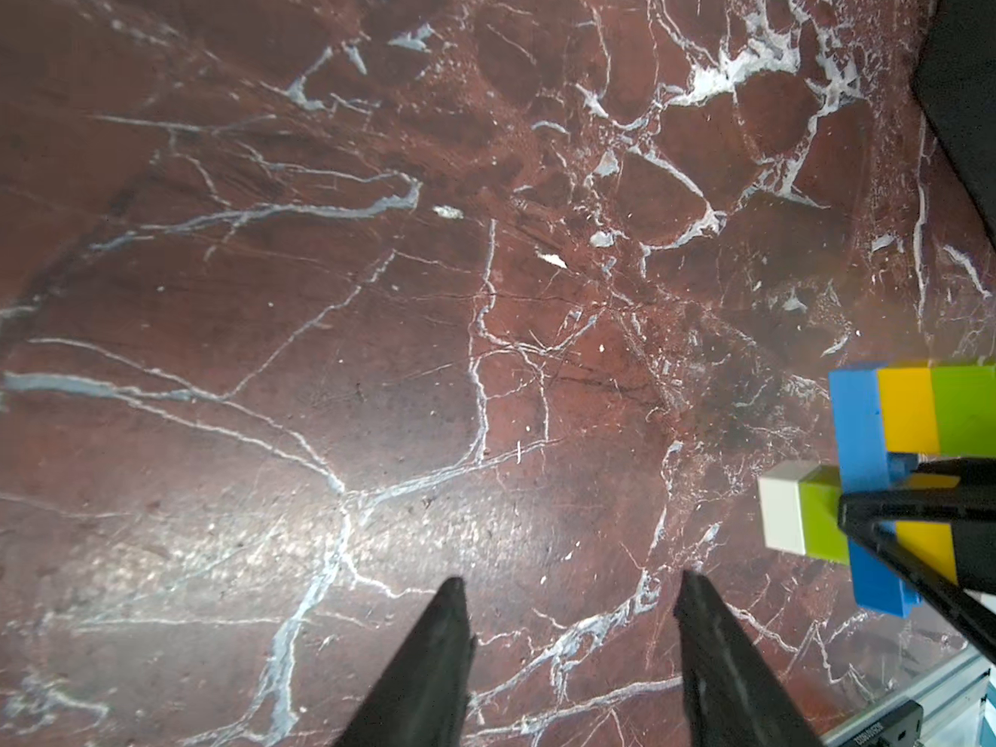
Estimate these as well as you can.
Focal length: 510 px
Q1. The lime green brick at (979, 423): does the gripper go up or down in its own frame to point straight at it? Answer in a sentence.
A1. Shift down.

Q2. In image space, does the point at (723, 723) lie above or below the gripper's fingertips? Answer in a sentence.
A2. In the image, the point at (723, 723) is below the gripper's fingertips.

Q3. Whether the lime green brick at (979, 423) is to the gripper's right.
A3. Yes

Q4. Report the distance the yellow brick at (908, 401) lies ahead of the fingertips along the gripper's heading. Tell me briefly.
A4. 11.6 cm more.

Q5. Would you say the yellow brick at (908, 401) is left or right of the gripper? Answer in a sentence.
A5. I'm going with right.

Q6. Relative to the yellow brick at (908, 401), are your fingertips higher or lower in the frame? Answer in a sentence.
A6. In the frame, the fingertips appear lower than the yellow brick at (908, 401).

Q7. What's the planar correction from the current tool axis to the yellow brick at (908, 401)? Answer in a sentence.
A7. Go 14.6 cm to the right and 4.4 cm down.

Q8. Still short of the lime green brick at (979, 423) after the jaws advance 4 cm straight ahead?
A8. Yes

